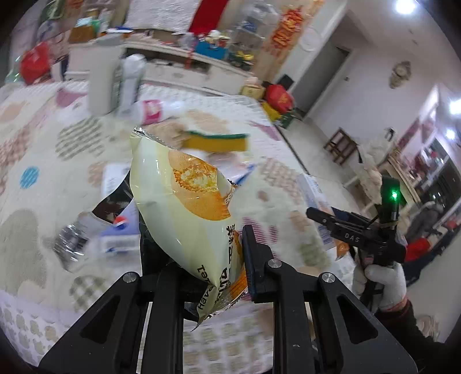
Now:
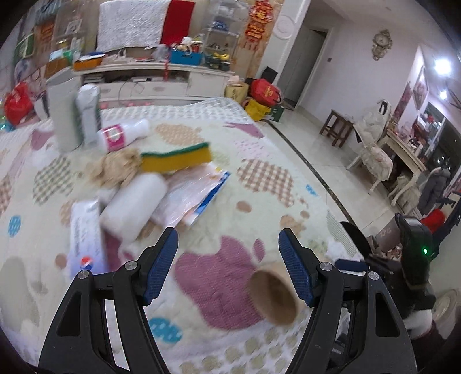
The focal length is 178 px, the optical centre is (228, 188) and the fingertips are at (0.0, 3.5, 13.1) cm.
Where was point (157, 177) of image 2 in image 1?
[203, 154]
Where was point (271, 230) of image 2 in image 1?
[283, 220]
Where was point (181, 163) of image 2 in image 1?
[223, 147]
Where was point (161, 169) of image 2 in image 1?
[205, 149]
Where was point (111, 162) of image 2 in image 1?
[160, 132]
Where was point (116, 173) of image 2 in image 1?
[164, 143]
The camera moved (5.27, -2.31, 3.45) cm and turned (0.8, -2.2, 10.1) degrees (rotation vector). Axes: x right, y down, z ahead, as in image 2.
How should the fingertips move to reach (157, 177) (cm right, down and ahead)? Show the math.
Same point in image 1: (203, 154)
Lens distortion: small
Without the rotation = (203, 154) rotated by (-0.8, 2.2, -10.1) degrees = (205, 161)
Parallax in x = 205 - 157 = 48 px
Pixels from centre = 205 - 228 = -23 px
Depth = (focal length · move right - pixels from centre · move ahead) / parallax = (178 · 5.27 - (-23) · 3.45) / 48 = (938.06 - (-79.35)) / 48 = 1017.41 / 48 = 21.2 cm
Right of the camera ≈ -8.9 cm
Down from the camera ≈ -1.4 cm
From the fingertips = (right, down, depth) - fingertips = (-8.9, -1.4, 21.2) - (0.0, 3.5, 13.1) = (-8.9, -4.9, 8.1) cm
Between the fingers? no
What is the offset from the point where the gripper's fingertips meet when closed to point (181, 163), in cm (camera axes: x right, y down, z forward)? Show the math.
Same point in image 1: (223, 147)
Lens distortion: small
Without the rotation = (223, 147) rotated by (-0.8, 2.2, -10.1) degrees = (223, 151)
Parallax in x = 223 - 181 = 42 px
Pixels from centre = 223 - 228 = -5 px
Depth = (focal length · move right - pixels from centre · move ahead) / parallax = (178 · 5.27 - (-5) · 3.45) / 42 = (938.06 - (-17.25)) / 42 = 955.31 / 42 = 22.7 cm
Right of the camera ≈ -6.1 cm
Down from the camera ≈ -3.3 cm
From the fingertips = (right, down, depth) - fingertips = (-6.1, -3.3, 22.7) - (0.0, 3.5, 13.1) = (-6.1, -6.8, 9.6) cm
Between the fingers? no
